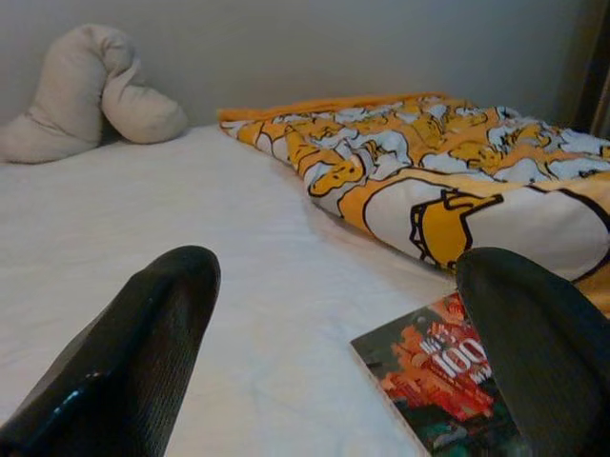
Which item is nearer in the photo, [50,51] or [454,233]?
[454,233]

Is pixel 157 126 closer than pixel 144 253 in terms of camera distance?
No

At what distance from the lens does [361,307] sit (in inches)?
16.36

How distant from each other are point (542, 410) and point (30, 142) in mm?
1155

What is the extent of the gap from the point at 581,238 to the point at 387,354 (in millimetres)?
195

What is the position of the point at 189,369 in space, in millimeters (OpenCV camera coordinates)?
(-26, 31, 86)

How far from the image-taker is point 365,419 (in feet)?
0.984

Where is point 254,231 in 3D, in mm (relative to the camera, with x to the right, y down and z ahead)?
(-80, 5, 585)

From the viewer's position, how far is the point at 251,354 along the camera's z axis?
0.367 m

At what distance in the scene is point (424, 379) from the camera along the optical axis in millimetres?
320

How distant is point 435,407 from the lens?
29.9 centimetres

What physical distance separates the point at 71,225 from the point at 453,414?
62.7 centimetres

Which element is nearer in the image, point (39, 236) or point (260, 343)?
point (260, 343)

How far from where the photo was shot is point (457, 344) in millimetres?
344

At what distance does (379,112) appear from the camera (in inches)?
44.84

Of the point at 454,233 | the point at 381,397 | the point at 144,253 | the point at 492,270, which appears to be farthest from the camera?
the point at 144,253

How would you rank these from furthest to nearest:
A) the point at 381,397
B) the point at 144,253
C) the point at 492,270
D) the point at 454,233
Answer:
the point at 144,253 → the point at 454,233 → the point at 381,397 → the point at 492,270

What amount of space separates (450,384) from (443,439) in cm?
4.7

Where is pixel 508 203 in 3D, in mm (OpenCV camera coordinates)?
(190, -24, 368)

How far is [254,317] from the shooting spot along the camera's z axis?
0.414 meters

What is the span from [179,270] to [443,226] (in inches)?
14.68

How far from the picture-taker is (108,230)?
616mm

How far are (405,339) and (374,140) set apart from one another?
0.447 meters
